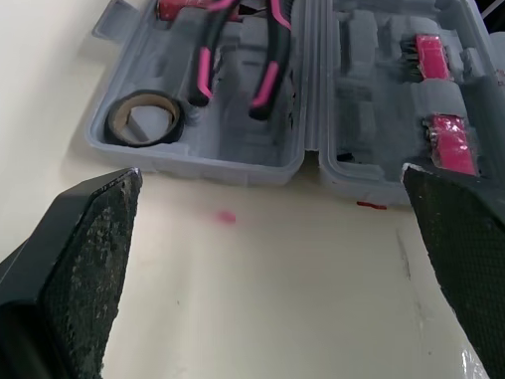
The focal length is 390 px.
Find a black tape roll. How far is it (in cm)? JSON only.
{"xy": [146, 97], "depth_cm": 21.8}
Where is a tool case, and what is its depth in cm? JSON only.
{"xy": [349, 105], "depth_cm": 23.1}
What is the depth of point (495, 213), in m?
0.066
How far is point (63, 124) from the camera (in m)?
0.219
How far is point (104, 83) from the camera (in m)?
0.241
